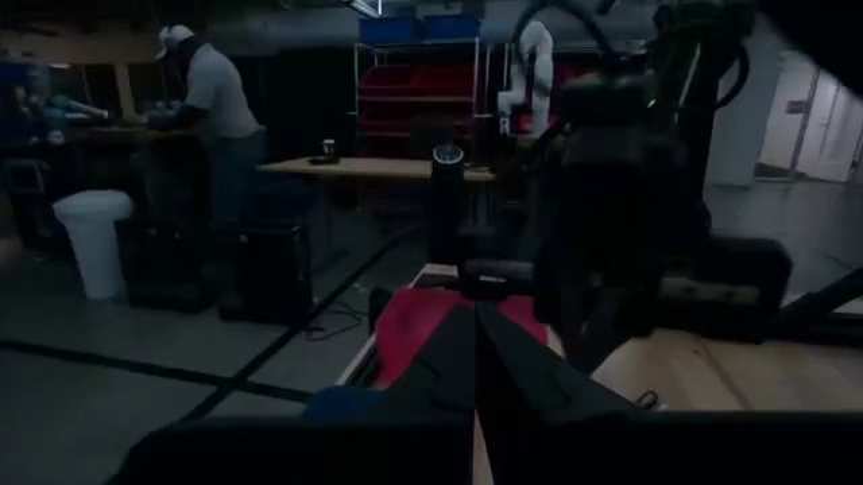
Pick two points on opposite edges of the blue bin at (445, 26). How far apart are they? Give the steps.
Real size: about 43.8 cm
Edge pixels: (425, 27), (479, 27)
Apparent size = 479 - 425 = 54 px
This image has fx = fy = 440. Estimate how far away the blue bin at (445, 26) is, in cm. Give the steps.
Distance = focal length * real size / apparent size = 440 * 43.8 / 54 = 356.9 cm
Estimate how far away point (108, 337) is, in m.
2.22
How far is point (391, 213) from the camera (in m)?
3.96
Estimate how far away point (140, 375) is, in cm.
190.1
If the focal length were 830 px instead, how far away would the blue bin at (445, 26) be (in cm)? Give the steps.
Distance = focal length * real size / apparent size = 830 * 43.8 / 54 = 673.2 cm
